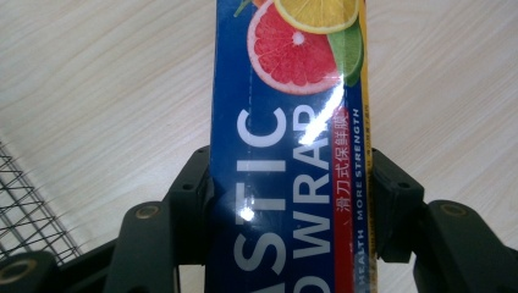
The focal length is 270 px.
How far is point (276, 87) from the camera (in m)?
0.071
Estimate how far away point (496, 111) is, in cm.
21.5
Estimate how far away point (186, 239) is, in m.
0.068
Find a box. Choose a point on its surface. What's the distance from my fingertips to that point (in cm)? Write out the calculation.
Where the fingertips would meet: pixel (283, 161), depth ~ 11.2 cm
Box: pixel (290, 222), depth ~ 6.6 cm
Ahead = object depth - fingertip depth = 6.6 - 11.2 = -4.6 cm
Right of the fingertips ~ -0.3 cm
Down from the fingertips ~ 1.3 cm
Total distance = sqrt(ahead**2 + right**2 + down**2) = sqrt((-4.6)**2 + (-0.3)**2 + 1.3**2) = 4.8 cm
